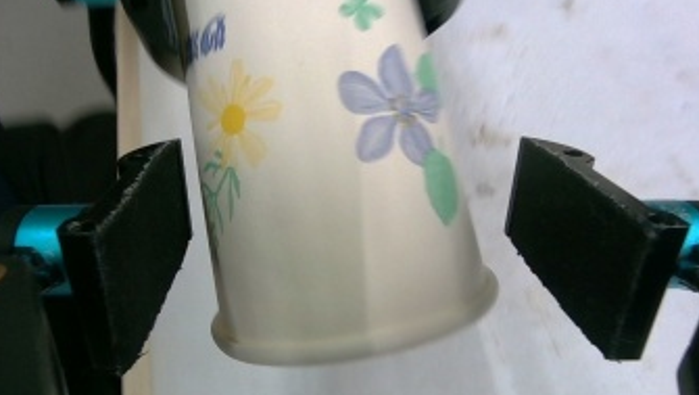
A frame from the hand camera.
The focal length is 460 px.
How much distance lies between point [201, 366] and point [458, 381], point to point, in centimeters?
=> ~10.4 cm
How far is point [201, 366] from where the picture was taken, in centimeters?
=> ~18.2 cm
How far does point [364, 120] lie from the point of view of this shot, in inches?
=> ~3.8 in
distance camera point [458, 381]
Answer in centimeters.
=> ~18.6 cm
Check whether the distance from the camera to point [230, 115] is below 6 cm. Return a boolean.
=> false
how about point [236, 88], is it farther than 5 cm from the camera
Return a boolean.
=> true
